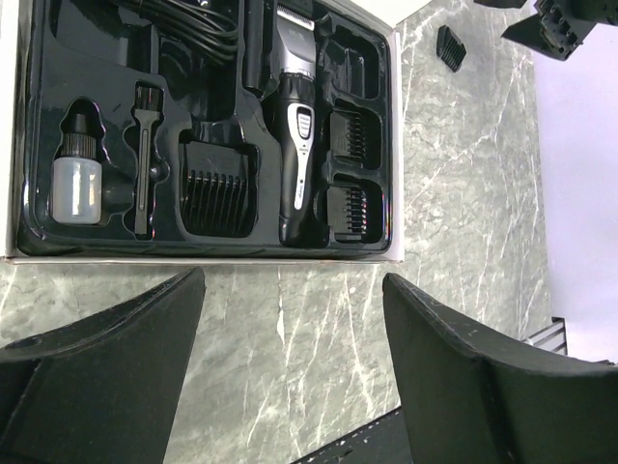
Current distance from fingertips to the small bottle? A rough figure will do.
12 cm

In gripper-forward terms, how far away is the brush seen at <149, 97> from the tips? A rough figure will do.
11 cm

Is the brush seen at <149, 97> left or right of the gripper, and by how much? A rough figure will do.
8 cm to the left

